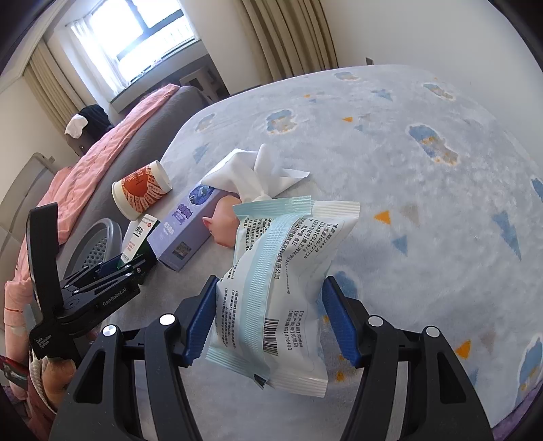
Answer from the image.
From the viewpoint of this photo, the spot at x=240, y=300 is 3.8 in away.
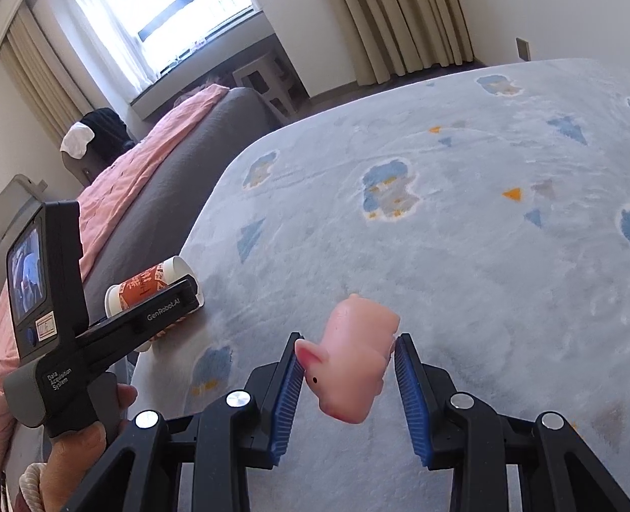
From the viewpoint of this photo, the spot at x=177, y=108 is 36.4 in away.
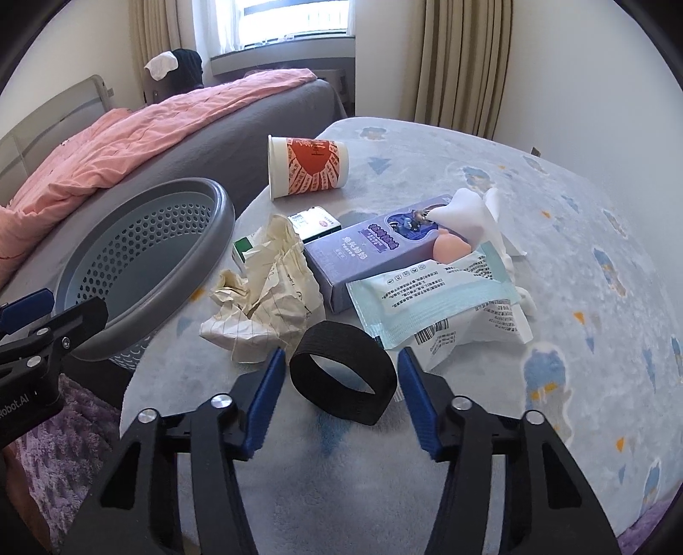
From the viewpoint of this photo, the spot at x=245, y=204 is 23.0 in away.
